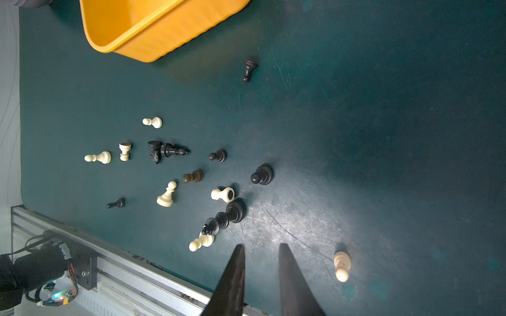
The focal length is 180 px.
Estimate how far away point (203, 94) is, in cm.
24.9
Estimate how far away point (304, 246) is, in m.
0.200
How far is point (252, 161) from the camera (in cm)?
22.2
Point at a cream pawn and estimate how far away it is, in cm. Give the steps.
Position in the image: (341, 266)
Endpoints: (340, 251), (344, 281)
Size in the image = √((344 - 340)² + (281 - 251)²) = 30 px
Physical size ≈ 2.7 cm
Depth = focal length · physical size / size in the image = 180 · 2.7 / 30 = 16.2 cm
